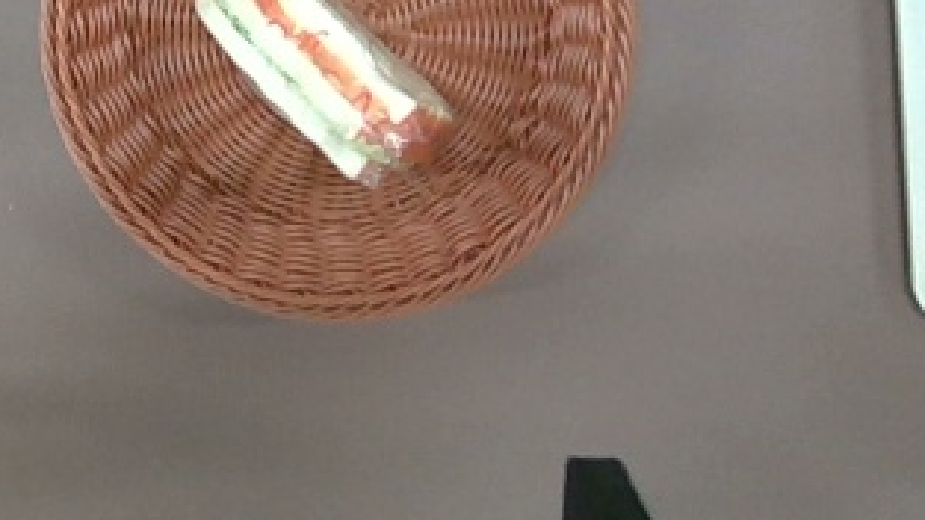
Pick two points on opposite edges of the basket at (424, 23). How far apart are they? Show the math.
Physical span ≈ 29.0 cm
Endpoints: (42, 23), (633, 23)
Apparent span = 633 − 42 = 591 px
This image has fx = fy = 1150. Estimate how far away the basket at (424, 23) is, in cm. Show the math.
Depth = focal length × physical span ÷ apparent span = 1150 × 29.0 ÷ 591 = 56.4 cm
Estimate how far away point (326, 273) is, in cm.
60.8
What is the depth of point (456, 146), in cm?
61.2
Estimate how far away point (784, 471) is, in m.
0.652
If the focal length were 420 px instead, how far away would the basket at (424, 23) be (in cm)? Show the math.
Depth = focal length × physical span ÷ apparent span = 420 × 29.0 ÷ 591 = 20.6 cm
